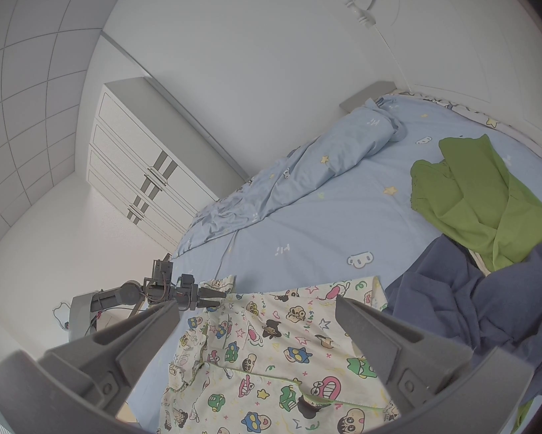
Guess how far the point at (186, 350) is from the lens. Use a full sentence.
The camera sees the point at (186, 350) at a depth of 40.8 centimetres.
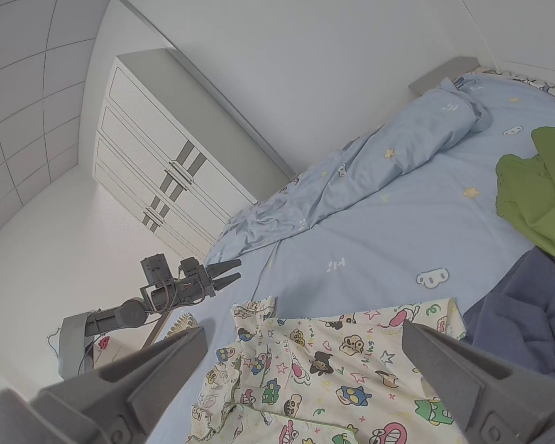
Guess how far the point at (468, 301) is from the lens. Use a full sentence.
The camera sees the point at (468, 301) at a depth of 21.2 centimetres.
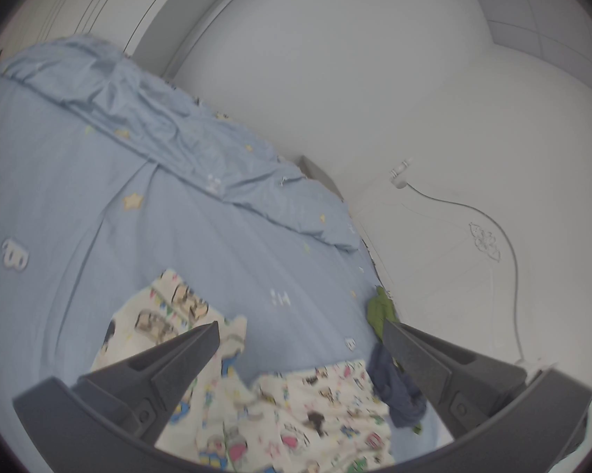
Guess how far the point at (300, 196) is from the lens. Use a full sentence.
The camera sees the point at (300, 196) at a depth of 57.9 centimetres.
